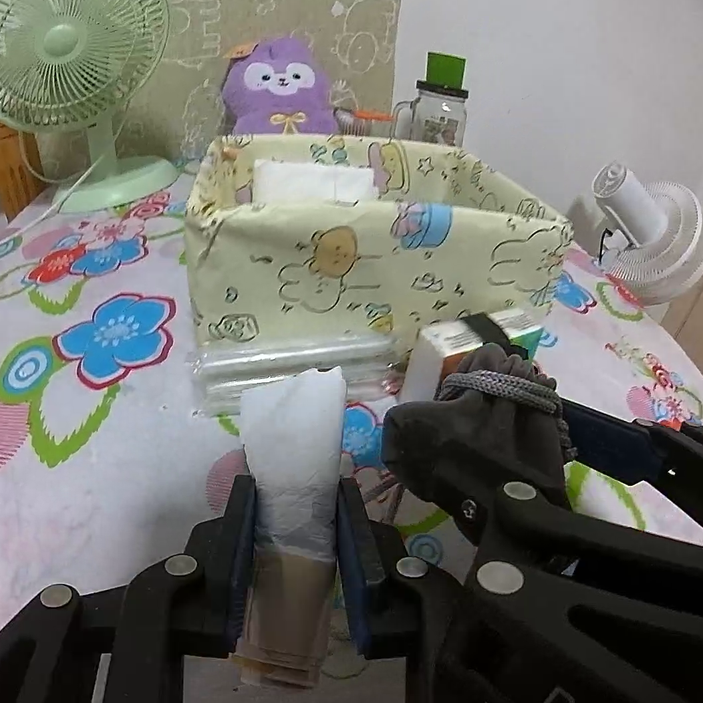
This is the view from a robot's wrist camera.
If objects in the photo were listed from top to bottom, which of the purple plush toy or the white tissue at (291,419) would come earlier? The purple plush toy.
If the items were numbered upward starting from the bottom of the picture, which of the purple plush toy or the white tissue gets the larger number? The purple plush toy.
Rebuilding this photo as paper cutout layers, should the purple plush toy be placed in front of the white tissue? No.
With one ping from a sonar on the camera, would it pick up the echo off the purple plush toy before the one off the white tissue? No.
